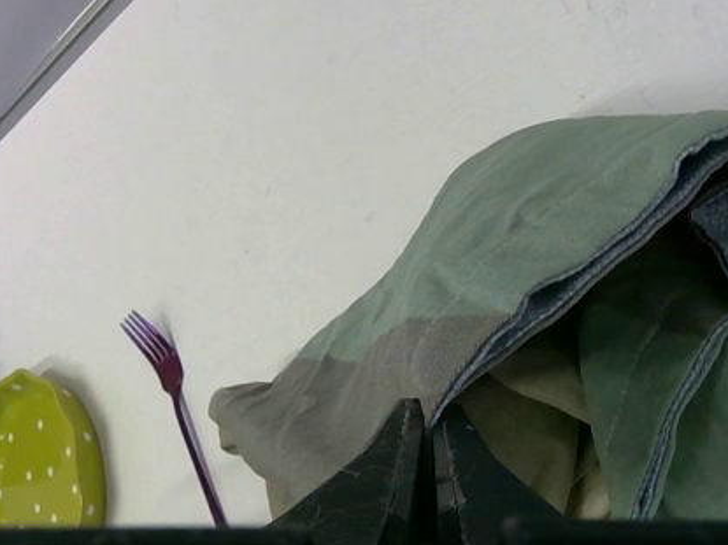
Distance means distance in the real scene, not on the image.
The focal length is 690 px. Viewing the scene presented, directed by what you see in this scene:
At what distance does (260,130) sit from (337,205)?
0.281 ft

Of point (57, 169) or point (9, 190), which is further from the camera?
point (9, 190)

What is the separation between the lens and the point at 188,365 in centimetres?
45.3

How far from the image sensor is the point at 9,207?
650mm

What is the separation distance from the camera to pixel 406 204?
35.3 cm

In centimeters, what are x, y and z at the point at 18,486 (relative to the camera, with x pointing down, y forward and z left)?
(17.3, 56.8, 27.7)

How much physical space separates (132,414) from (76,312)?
4.35 inches

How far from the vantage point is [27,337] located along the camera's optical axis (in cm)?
60.0

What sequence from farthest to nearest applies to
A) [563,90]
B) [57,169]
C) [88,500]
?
[57,169] → [88,500] → [563,90]

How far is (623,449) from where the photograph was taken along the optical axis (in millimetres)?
198

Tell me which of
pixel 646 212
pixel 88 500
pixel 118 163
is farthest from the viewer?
pixel 118 163

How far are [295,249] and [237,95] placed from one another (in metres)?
0.118

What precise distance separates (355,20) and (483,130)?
11.5cm

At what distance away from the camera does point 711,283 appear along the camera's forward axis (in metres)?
0.200

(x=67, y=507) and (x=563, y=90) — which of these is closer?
(x=563, y=90)

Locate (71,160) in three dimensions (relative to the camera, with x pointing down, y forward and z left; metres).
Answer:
(-0.090, 0.587, 0.235)

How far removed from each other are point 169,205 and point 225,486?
0.192 metres

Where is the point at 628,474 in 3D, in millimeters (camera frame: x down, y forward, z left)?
(60, 195, -79)

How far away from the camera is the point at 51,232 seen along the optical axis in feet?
1.945

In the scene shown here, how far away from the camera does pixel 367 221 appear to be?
368 mm

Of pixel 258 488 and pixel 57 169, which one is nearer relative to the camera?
pixel 258 488

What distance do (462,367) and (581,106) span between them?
0.645 feet

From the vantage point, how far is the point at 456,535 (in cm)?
7.5
